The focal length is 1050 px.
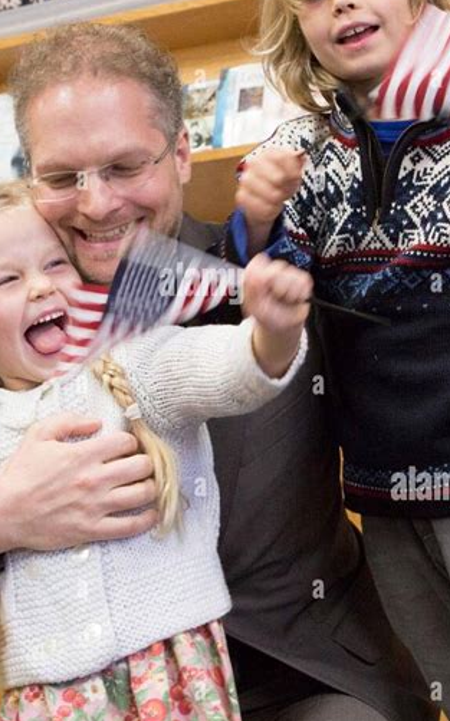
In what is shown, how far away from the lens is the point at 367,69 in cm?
64

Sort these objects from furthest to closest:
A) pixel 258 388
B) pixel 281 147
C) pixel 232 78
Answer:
1. pixel 232 78
2. pixel 281 147
3. pixel 258 388

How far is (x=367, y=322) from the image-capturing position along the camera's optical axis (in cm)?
68

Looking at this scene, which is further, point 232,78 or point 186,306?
point 232,78

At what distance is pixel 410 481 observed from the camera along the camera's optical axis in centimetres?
68

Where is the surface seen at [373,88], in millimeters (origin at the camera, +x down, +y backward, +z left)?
(-169, -650, -92)

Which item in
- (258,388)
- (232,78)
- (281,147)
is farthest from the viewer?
(232,78)

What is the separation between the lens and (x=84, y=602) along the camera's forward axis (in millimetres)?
637

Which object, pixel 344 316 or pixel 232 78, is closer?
pixel 344 316

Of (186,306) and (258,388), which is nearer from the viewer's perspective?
(258,388)

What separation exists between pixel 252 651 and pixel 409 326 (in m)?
0.26

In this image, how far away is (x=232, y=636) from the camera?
735mm

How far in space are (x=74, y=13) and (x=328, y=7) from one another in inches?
29.6

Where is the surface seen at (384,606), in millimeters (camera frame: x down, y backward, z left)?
(169, -734, -109)

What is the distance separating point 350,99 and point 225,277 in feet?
0.45

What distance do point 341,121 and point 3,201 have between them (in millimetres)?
227

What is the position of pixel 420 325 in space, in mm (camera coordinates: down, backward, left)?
(-22, -657, -121)

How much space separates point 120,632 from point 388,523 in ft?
0.65

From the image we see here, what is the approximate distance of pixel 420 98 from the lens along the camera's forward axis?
2.03 feet

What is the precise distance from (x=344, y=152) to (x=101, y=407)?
224mm

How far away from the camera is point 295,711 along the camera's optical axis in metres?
0.74

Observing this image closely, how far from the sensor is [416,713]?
0.78 metres

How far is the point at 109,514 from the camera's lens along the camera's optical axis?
64 cm
